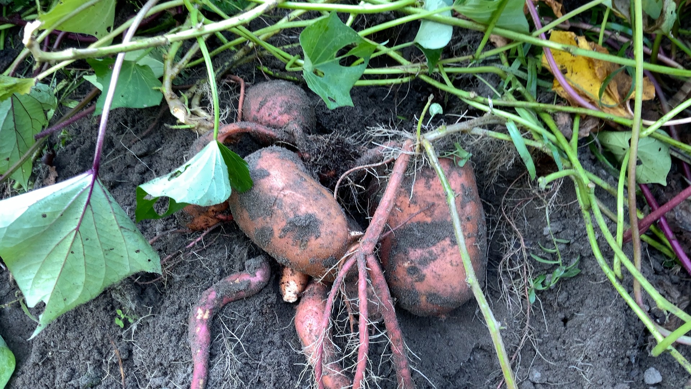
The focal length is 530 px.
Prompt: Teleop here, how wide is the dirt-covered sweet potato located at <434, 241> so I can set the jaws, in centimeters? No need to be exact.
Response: Approximately 8 centimeters

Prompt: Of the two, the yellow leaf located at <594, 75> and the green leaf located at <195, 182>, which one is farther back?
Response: The yellow leaf

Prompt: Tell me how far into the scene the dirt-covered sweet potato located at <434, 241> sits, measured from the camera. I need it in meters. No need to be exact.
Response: Approximately 0.43 meters

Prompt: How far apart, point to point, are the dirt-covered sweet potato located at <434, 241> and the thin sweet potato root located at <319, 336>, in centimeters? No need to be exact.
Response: Approximately 12 centimeters

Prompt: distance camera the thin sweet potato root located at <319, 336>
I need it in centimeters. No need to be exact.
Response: Approximately 41 centimeters

